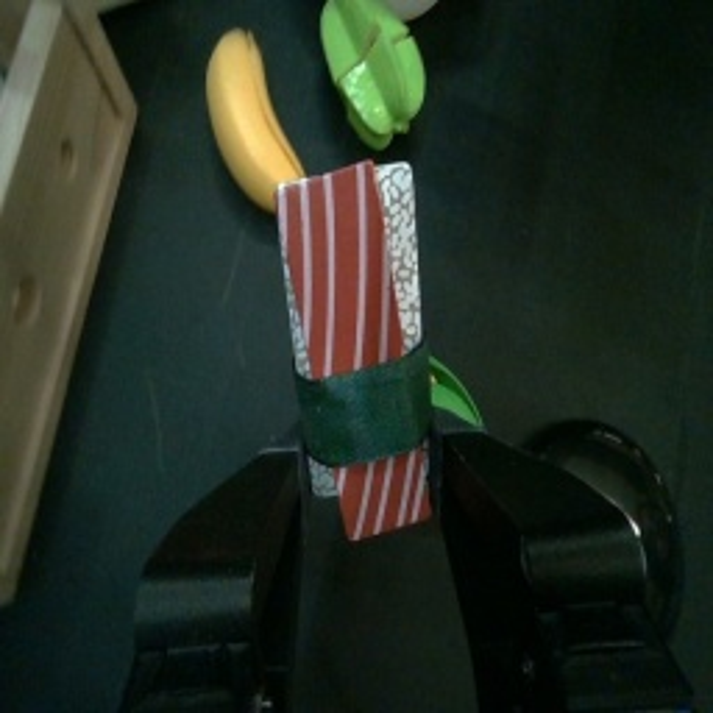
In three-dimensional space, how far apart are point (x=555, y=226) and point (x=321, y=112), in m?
Approx. 0.161 metres.
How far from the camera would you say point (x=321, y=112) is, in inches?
Approx. 10.8 inches.
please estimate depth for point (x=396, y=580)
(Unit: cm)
Approx. 24.1 centimetres.
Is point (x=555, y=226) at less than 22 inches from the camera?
Yep.
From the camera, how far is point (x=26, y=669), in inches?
Approx. 8.6 inches.
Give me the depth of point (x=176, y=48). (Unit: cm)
Approx. 27.2 centimetres.
